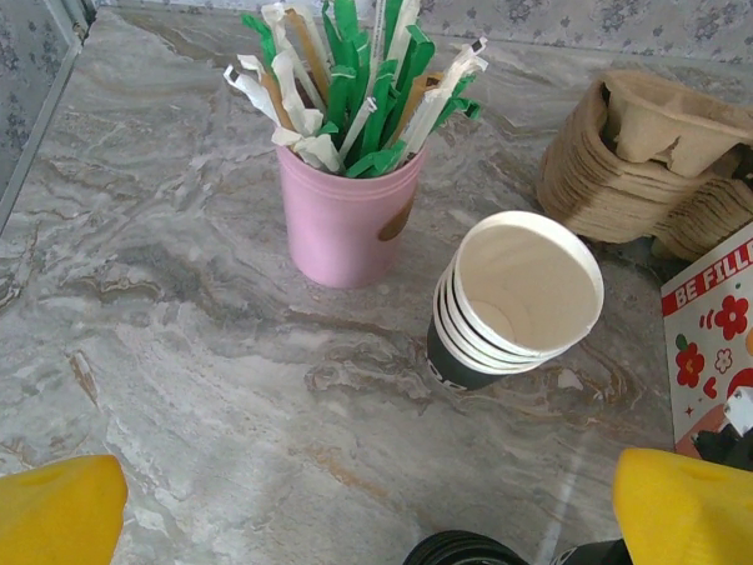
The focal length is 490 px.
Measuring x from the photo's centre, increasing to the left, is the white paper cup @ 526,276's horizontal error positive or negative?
negative
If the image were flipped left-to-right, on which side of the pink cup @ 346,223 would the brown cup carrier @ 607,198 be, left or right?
left
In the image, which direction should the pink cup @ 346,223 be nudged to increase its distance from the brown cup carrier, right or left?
left
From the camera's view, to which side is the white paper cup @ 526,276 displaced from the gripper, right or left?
right
